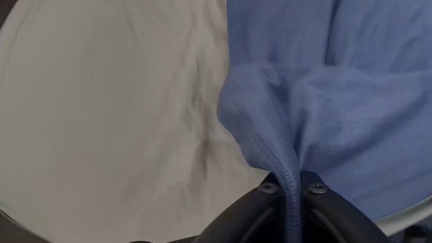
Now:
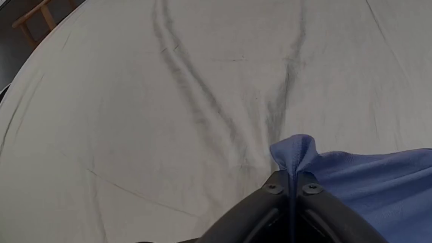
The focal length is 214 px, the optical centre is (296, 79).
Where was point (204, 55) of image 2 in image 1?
out of view
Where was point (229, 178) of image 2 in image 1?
out of view
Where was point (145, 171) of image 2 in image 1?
out of view
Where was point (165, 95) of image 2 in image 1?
out of view
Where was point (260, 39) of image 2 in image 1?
out of view
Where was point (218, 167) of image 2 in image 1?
out of view
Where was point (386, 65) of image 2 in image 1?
out of view
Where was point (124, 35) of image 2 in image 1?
out of view
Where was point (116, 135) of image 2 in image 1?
out of view
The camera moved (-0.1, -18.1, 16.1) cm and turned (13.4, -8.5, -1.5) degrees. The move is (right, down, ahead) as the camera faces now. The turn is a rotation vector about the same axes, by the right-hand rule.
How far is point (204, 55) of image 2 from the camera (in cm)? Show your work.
Same point in image 1: out of view, so can't triangulate
Estimated depth ≈ 30.7 cm
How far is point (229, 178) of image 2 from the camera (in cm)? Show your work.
Same point in image 1: out of view, so can't triangulate
Estimated depth ≈ 18.4 cm
